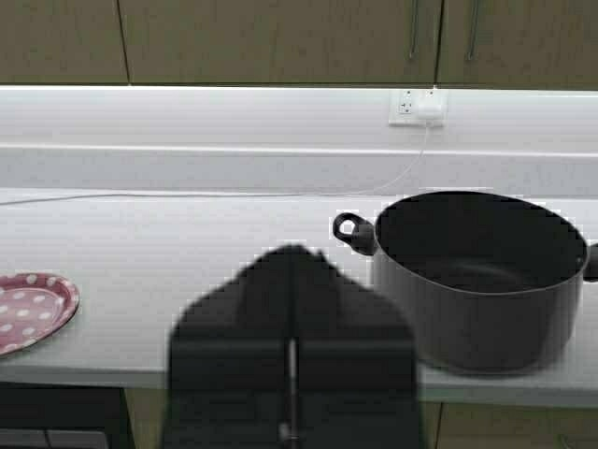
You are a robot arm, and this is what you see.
Report the depth value at point (160, 376). Give it in cm. Just the number.
Answer: 76.5
Along the viewing direction, how far away is point (370, 188)? Give it in cm. Just the number.
Answer: 120.2
Depth to point (288, 106), please. Give it in cm. Just the number.
Answer: 114.3
i need the depth for point (559, 134)
Give it in cm. Just the number.
Answer: 114.8
What's the camera's distance to point (560, 160)? Give it in cm. Just the number.
Answer: 116.1
